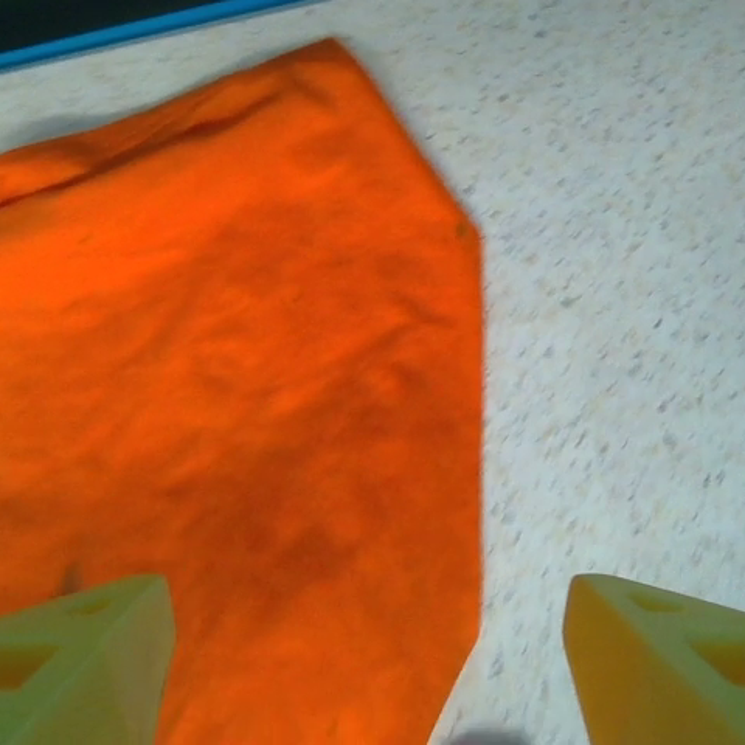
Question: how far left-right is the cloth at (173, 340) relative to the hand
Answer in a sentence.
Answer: Lining my fingers up with the cloth takes a sideways move of 9.3 cm to the left.

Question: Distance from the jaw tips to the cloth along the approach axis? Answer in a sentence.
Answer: Along the tool axis, the cloth sits beyond the tool tip by 20.4 cm.

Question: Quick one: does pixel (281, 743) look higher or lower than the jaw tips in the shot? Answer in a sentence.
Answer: Pixel (281, 743) is lower in the shot.

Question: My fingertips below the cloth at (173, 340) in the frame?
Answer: Yes.

